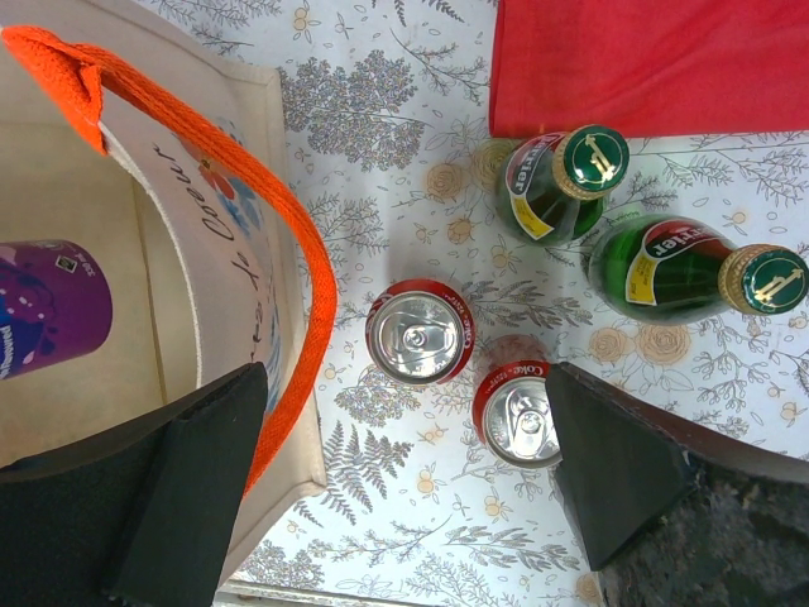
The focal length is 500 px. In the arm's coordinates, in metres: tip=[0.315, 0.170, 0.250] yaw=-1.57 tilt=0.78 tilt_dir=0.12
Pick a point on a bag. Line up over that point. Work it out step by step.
Bag: at (195, 256)
Going straight down, the gripper lands at: (438, 320)
Error right in the picture ≈ -0.076 m
Error up in the picture ≈ 0.035 m
Picture right, in the arm's axes = (cos(yaw), sin(yaw)) = (cos(-1.57), sin(-1.57)) = (0.001, -1.000)
Picture up, in the arm's axes = (-sin(yaw), cos(yaw)) = (1.000, 0.001)
Move = error right × picture right + error up × picture up = -0.076 × (0.001, -1.000) + 0.035 × (1.000, 0.001) = (0.035, 0.076) m
Goal = tip + move = (0.315, 0.170) + (0.035, 0.076) = (0.350, 0.246) m
Length of the move = √(0.035² + 0.076²) = 0.084 m
Lined up already (within 0.02 m)? 0.084 ≥ 0.02, so no
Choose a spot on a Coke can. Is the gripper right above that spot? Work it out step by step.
Coke can: at (420, 325)
Going straight down, the gripper lands at: (438, 320)
Error right in the picture ≈ -0.010 m
Error up in the picture ≈ -0.003 m
Picture right, in the arm's axes = (cos(yaw), sin(yaw)) = (cos(-1.57), sin(-1.57)) = (0.001, -1.000)
Picture up, in the arm's axes = (-sin(yaw), cos(yaw)) = (1.000, 0.001)
Move = error right × picture right + error up × picture up = -0.010 × (0.001, -1.000) + (-0.003) × (1.000, 0.001) = (-0.003, 0.010) m
Goal = tip + move = (0.315, 0.170) + (-0.003, 0.010) = (0.312, 0.180) m
Length of the move = √((-0.003)² + 0.010²) = 0.010 m
Lined up (within 0.02 m)? 0.010 < 0.02, so yes
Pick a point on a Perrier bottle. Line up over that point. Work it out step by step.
Perrier bottle: at (666, 271)
Going straight down, the gripper lands at: (438, 320)
Error right in the picture ≈ 0.116 m
Error up in the picture ≈ 0.028 m
Picture right, in the arm's axes = (cos(yaw), sin(yaw)) = (cos(-1.57), sin(-1.57)) = (0.001, -1.000)
Picture up, in the arm's axes = (-sin(yaw), cos(yaw)) = (1.000, 0.001)
Move = error right × picture right + error up × picture up = 0.116 × (0.001, -1.000) + 0.028 × (1.000, 0.001) = (0.028, -0.116) m
Goal = tip + move = (0.315, 0.170) + (0.028, -0.116) = (0.343, 0.054) m
Length of the move = √(0.028² + (-0.116)²) = 0.119 m
Lined up already (within 0.02 m)? 0.119 ≥ 0.02, so no
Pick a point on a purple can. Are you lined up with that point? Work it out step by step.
Purple can: at (54, 291)
Going straight down, the gripper lands at: (438, 320)
Error right in the picture ≈ -0.182 m
Error up in the picture ≈ 0.020 m
Picture right, in the arm's axes = (cos(yaw), sin(yaw)) = (cos(-1.57), sin(-1.57)) = (0.001, -1.000)
Picture up, in the arm's axes = (-sin(yaw), cos(yaw)) = (1.000, 0.001)
Move = error right × picture right + error up × picture up = -0.182 × (0.001, -1.000) + 0.020 × (1.000, 0.001) = (0.020, 0.182) m
Goal = tip + move = (0.315, 0.170) + (0.020, 0.182) = (0.335, 0.352) m
Length of the move = √(0.020² + 0.182²) = 0.183 m
Lined up (within 0.02 m)? 0.183 ≥ 0.02, so no
